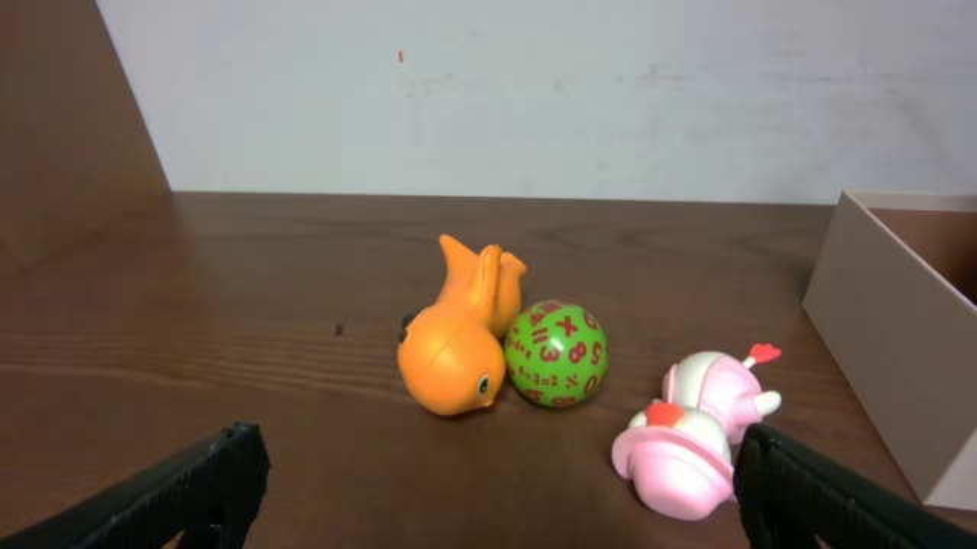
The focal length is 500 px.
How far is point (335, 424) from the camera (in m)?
0.322
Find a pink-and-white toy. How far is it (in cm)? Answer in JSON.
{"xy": [669, 452], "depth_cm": 24.4}
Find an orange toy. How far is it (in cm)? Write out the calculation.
Pixel: (449, 353)
Edges: (413, 317), (499, 337)
Size in pixels = sqrt((499 - 413)**2 + (337 - 317)**2) = 88 px
True size ~ 5.7 cm
Distance = focal length * true size / size in pixels = 500 * 5.7 / 88 = 32.4 cm
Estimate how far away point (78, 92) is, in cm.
57.8
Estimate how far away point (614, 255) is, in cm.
50.1
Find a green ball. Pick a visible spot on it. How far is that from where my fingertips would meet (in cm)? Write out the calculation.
Where the fingertips would meet: pixel (487, 450), depth ~ 9.5 cm
Green ball: pixel (554, 340), depth ~ 29.6 cm
Ahead = object depth - fingertip depth = 29.6 - 9.5 = 20.1 cm
Right of the fingertips ~ 3.8 cm
Down from the fingertips ~ 0.5 cm
Distance = sqrt(ahead**2 + right**2 + down**2) = sqrt(20.1**2 + 3.8**2 + 0.5**2) = 20.5 cm
